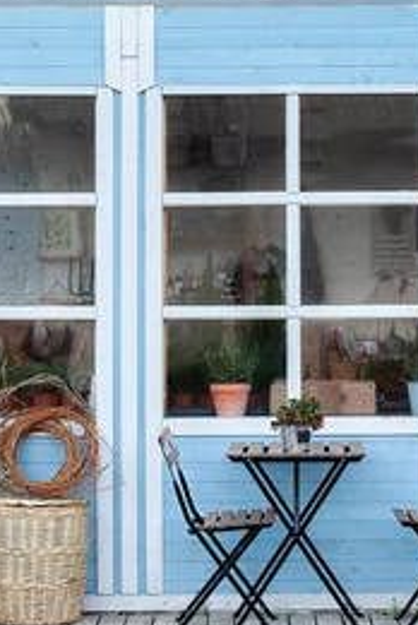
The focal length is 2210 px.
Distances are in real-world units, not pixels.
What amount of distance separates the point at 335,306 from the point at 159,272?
82 centimetres

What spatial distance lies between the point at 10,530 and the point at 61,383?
77cm

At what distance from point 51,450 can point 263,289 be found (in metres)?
1.21

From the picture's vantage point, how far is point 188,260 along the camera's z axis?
33.4ft

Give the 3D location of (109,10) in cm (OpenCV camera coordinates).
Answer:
(-46, -139, 1011)

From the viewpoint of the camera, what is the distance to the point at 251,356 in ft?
33.4

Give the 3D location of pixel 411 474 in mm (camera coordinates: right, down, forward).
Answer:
(927, 739, 10119)

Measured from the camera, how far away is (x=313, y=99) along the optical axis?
33.2 ft

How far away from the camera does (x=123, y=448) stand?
399 inches

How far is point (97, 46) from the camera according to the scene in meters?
10.1

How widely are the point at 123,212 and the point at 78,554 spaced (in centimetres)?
156

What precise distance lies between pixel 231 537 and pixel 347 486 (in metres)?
0.57

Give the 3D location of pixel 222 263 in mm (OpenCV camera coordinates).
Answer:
(61, -226, 10175)

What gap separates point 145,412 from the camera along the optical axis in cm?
1014

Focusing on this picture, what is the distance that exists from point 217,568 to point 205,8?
8.33 feet

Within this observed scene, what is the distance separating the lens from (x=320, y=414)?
390 inches

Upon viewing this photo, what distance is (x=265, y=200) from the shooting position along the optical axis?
10.1 meters

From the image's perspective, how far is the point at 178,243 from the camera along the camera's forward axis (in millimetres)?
10183
